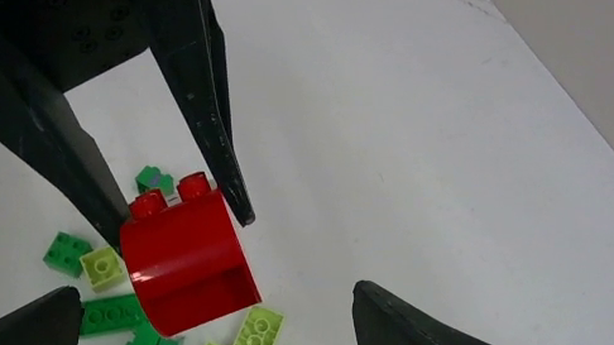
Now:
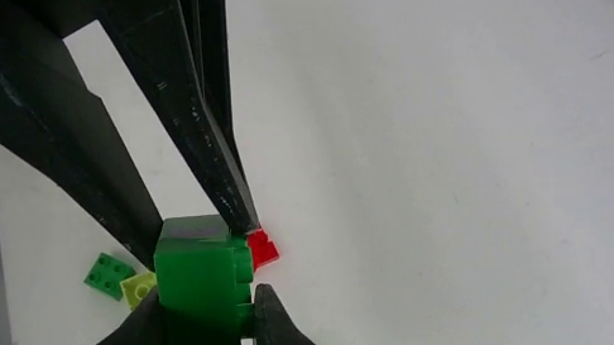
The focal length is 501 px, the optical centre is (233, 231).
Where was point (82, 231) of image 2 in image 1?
[38, 215]
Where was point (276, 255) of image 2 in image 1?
hidden
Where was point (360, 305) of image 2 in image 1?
[305, 270]
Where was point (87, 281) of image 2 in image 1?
[46, 258]
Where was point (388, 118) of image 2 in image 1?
[319, 109]
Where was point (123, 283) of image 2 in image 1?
[82, 258]
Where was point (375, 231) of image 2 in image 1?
[314, 206]
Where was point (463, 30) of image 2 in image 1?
[378, 38]
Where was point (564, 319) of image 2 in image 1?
[478, 273]
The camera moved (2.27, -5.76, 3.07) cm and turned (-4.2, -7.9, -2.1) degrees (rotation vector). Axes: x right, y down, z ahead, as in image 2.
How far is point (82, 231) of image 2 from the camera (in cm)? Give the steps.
In image 1: (38, 215)
Lens distortion: small
Corrected for the turn = (38, 215) rotated by (4.2, 7.9, 2.1) degrees = (114, 174)
Parallax in y = 174 − 231 = -57 px
Pixels from centre = 174 − 231 = -57 px
Depth = (focal length × move down − pixels from centre × move ahead) / parallax = (501 × (-5.76) − (-57) × 3.07) / (-57) = (-2885.76 − (-174.99)) / (-57) = -2710.77 / (-57) = 47.6 cm
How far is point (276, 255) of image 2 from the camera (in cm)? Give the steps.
In image 1: hidden, so can't triangulate
Depth by eye ≈ 44.4 cm
